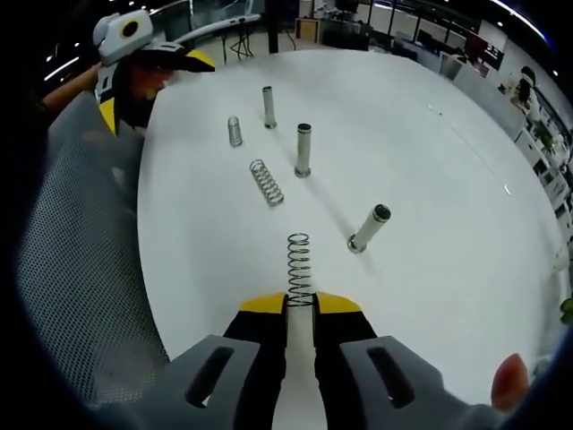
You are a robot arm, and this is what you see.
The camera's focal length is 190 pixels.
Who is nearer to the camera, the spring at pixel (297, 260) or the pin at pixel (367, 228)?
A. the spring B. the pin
B. the pin
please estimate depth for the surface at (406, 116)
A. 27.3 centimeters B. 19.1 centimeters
A. 27.3 centimeters
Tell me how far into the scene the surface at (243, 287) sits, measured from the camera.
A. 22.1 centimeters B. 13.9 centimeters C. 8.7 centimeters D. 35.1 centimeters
B. 13.9 centimeters
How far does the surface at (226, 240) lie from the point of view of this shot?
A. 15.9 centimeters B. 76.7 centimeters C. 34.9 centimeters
A. 15.9 centimeters
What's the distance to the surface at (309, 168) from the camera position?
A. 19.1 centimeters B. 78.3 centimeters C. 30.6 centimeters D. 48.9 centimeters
A. 19.1 centimeters
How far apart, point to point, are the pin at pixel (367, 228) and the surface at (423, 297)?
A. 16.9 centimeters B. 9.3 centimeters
B. 9.3 centimeters
